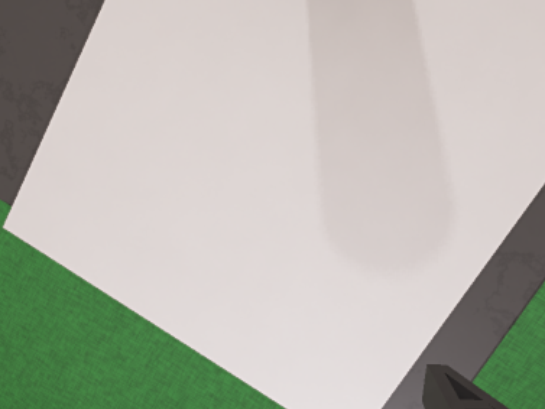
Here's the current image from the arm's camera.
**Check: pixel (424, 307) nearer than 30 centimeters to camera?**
No.

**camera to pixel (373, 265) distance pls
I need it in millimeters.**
384 millimeters.

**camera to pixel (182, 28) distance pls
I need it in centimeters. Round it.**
38 centimeters.

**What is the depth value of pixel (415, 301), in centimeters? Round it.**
38 centimeters.

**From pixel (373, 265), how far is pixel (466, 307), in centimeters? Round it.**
6 centimeters.

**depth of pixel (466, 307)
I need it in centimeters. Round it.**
38 centimeters.

